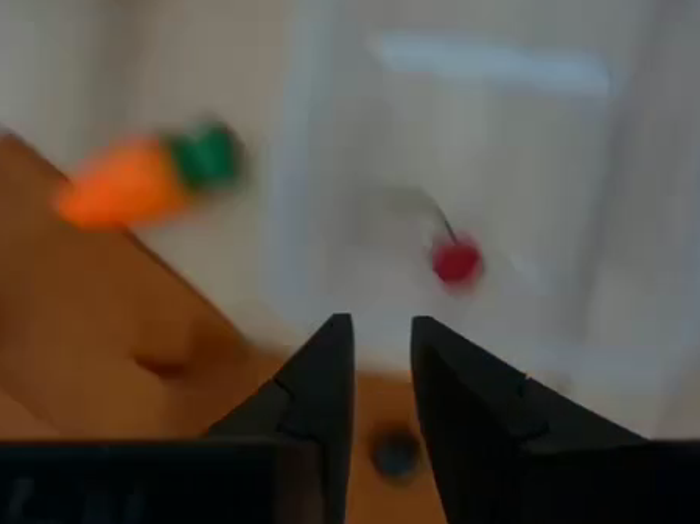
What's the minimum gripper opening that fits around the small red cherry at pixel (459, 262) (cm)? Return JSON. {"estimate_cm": 2.4}
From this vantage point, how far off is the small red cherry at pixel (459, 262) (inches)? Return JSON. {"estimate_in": 9.6}
